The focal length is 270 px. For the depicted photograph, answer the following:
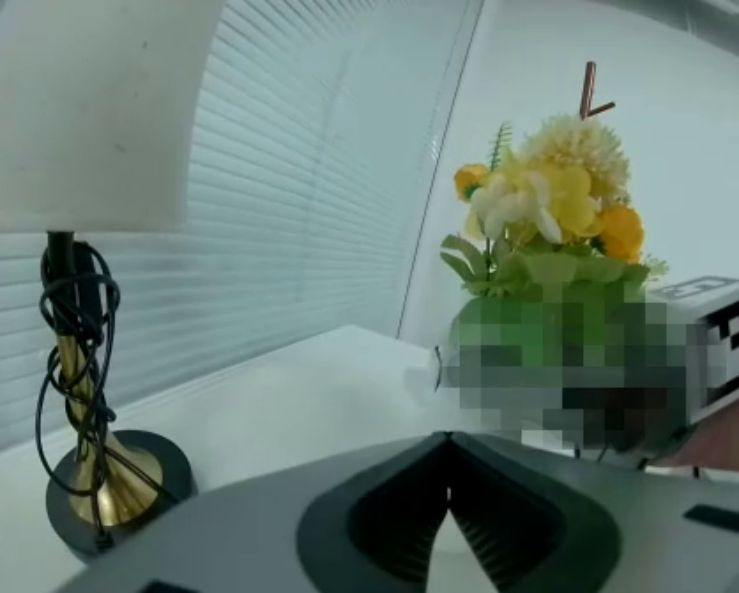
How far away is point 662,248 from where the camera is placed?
2.381ft

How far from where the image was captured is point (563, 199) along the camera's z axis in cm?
10.3

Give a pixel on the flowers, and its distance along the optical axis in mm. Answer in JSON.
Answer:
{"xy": [557, 209], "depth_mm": 105}

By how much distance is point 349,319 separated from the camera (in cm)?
76.7

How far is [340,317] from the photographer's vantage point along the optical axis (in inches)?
28.67

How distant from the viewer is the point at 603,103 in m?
0.77

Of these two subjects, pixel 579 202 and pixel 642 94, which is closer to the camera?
pixel 579 202

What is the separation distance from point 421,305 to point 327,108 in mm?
833

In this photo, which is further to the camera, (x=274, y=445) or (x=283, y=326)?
(x=283, y=326)

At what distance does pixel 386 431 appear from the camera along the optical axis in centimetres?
32.7

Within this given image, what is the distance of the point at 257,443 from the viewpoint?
0.28 metres

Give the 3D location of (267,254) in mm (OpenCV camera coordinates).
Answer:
(-180, -74, 478)

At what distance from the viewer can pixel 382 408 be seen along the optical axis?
0.38 meters

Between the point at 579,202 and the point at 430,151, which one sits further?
the point at 430,151

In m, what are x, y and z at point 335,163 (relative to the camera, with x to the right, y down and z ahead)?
(-0.082, -0.281, 0.551)

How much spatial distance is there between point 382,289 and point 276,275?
1.532 ft

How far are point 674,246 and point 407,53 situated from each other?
1.35 meters

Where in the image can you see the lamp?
(85, 379)

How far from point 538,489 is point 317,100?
0.59 metres
